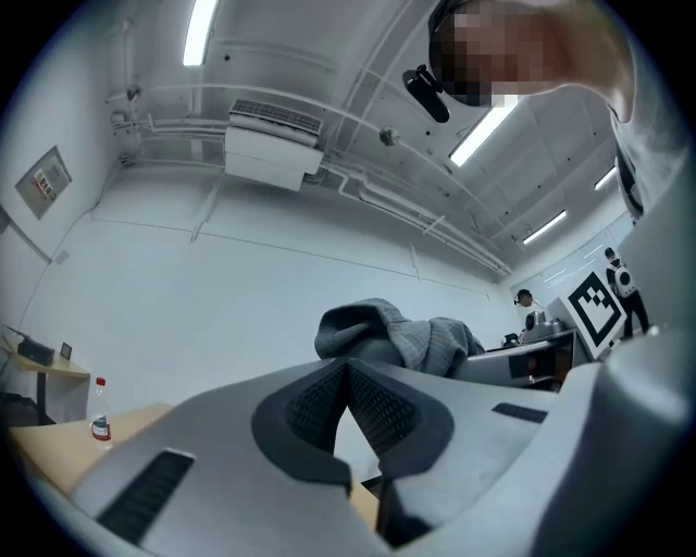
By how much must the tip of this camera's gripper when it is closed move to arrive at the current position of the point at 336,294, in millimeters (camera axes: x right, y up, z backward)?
(-114, -105, -1450)

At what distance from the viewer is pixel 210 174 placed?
150.2cm

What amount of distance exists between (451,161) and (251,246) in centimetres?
318.8

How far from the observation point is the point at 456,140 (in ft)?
5.962

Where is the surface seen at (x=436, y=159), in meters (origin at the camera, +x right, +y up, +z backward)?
(1.440, 1.921, -2.136)

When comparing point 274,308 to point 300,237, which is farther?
point 300,237

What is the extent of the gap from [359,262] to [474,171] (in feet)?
9.169

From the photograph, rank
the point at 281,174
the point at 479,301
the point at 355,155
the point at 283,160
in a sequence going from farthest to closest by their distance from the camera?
the point at 479,301 > the point at 355,155 > the point at 281,174 > the point at 283,160

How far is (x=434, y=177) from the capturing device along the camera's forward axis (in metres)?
2.447

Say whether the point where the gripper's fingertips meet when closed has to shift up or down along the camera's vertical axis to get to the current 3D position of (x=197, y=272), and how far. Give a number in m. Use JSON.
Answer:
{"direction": "up", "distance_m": 0.096}

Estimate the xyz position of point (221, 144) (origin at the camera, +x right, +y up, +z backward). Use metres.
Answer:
(-1.549, 1.642, -1.379)

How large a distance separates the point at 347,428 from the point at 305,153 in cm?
245.6

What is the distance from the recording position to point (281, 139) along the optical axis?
122.2cm

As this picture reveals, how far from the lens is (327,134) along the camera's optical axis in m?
1.470

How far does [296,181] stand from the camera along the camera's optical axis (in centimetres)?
162.7

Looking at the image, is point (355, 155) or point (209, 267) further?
point (355, 155)

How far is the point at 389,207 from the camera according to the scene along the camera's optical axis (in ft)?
6.229

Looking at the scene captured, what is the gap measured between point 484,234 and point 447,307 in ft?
8.422

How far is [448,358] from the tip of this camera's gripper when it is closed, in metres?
0.077

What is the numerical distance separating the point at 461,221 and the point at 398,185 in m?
1.940

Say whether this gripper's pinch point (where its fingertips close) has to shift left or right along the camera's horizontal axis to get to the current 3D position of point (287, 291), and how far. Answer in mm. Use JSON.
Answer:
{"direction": "left", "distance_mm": 526}

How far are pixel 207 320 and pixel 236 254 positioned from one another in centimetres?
62.2

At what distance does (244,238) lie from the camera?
1.400 metres

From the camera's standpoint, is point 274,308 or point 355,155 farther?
point 355,155

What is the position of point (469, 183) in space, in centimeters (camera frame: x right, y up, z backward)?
(229.5, 178.7, -243.9)

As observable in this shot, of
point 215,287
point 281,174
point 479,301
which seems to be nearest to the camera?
point 215,287

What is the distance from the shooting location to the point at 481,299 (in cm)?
291.2
